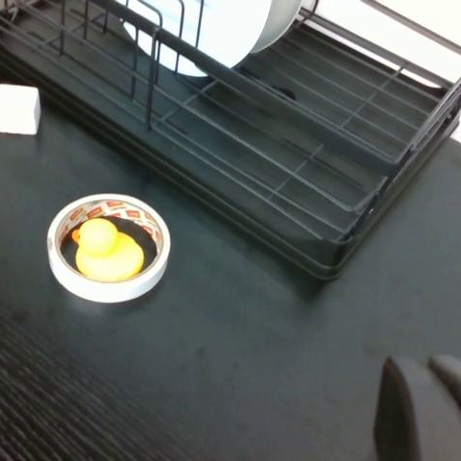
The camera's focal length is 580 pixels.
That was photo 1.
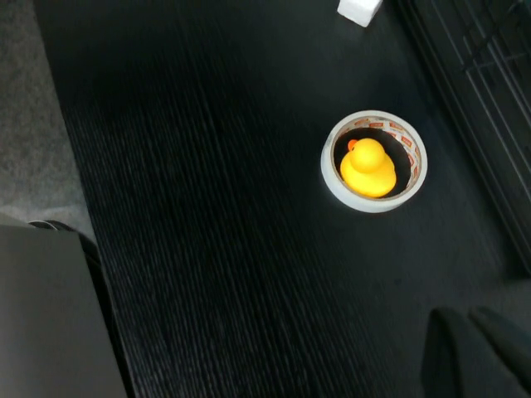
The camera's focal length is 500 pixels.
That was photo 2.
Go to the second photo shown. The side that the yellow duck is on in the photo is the right.
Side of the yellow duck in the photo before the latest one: left.
